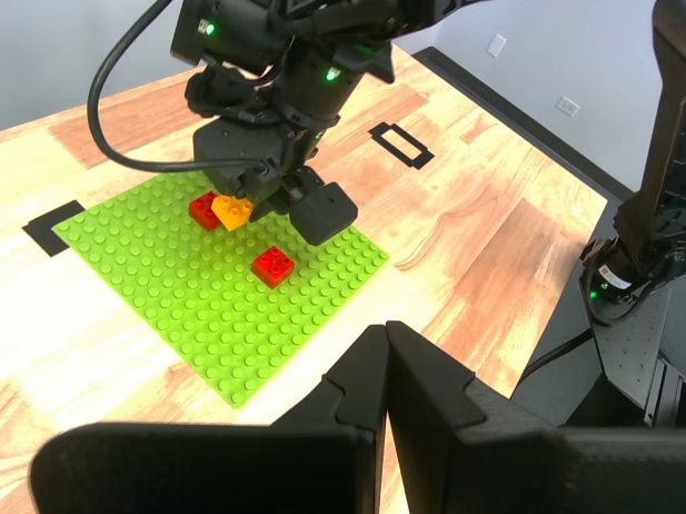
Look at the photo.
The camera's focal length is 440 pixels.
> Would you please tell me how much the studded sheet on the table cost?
I'm sorry, but I can't tell its price from a photo.
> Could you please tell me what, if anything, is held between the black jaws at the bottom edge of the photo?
Nothing that can be seen.
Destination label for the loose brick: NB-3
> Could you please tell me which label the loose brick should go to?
NB-3
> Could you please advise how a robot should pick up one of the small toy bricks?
Grip opposite sides gently and lift straight up.
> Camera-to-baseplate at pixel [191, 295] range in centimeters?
42.3 cm
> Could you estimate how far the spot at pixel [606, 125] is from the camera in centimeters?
241.4 cm
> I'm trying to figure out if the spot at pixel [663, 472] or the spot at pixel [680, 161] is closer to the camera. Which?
The spot at pixel [663, 472]
